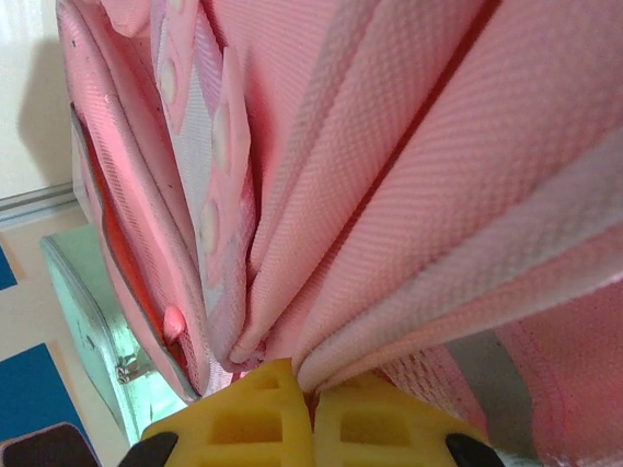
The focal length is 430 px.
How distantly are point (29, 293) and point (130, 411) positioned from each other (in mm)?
325

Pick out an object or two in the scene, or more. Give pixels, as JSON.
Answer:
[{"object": "mint-green boxy case", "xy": [90, 331]}]

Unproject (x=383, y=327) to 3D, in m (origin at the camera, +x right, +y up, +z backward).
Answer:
(0.012, -0.015, -0.071)

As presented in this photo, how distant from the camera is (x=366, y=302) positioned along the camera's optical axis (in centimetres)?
7.5

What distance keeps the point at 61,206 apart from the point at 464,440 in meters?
0.847

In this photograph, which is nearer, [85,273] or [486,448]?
[486,448]

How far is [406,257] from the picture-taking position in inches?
2.66

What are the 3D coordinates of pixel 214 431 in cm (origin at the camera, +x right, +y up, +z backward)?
(-1.5, -3.1, -6.6)

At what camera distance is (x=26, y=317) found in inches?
26.28

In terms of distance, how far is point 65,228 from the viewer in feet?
2.469

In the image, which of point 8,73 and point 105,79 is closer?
point 105,79

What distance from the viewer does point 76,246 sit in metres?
0.517

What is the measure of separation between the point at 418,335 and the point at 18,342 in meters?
0.762

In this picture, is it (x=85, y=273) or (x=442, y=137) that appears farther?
(x=85, y=273)

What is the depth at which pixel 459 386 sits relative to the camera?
9.5 centimetres

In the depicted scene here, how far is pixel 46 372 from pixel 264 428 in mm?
723

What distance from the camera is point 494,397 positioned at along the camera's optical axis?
93 millimetres

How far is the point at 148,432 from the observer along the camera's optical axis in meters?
0.064
